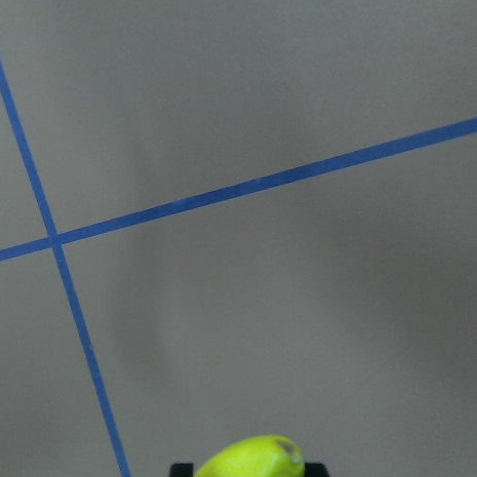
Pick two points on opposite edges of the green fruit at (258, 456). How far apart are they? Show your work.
Physical span ≈ 2.8 cm
Opposite edges: (212, 456), (302, 456)
Apparent span = 302 - 212 = 90 px
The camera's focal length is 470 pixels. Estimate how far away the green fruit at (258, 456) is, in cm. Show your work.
Distance from the camera = focal length * physical span / apparent span = 470 * 2.8 / 90 = 14.6 cm
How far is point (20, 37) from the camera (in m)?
0.403
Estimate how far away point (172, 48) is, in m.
0.370
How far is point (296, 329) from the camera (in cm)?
37.7
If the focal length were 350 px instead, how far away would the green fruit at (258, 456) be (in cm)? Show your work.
Distance from the camera = focal length * physical span / apparent span = 350 * 2.8 / 90 = 10.9 cm
